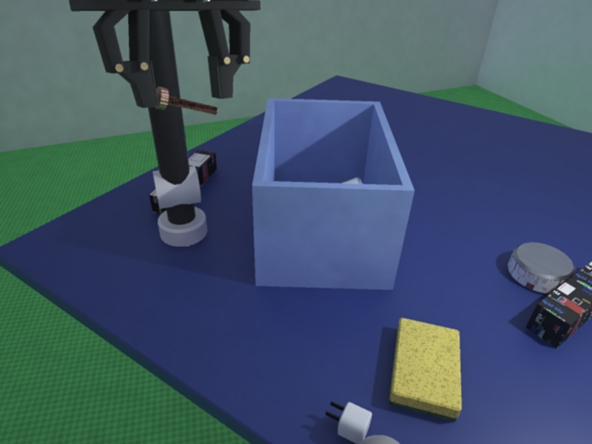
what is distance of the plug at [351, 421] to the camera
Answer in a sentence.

The camera sees the plug at [351, 421] at a depth of 44.2 cm.

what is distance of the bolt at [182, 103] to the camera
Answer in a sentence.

The camera sees the bolt at [182, 103] at a depth of 29.8 cm.

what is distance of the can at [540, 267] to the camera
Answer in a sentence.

The camera sees the can at [540, 267] at a depth of 63.6 cm.

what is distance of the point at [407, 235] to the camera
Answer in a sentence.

The camera sees the point at [407, 235] at a depth of 74.6 cm.

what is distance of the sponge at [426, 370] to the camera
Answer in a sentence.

The camera sees the sponge at [426, 370] at a depth of 50.1 cm.

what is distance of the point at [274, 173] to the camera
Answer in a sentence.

The camera sees the point at [274, 173] at a depth of 85.7 cm.

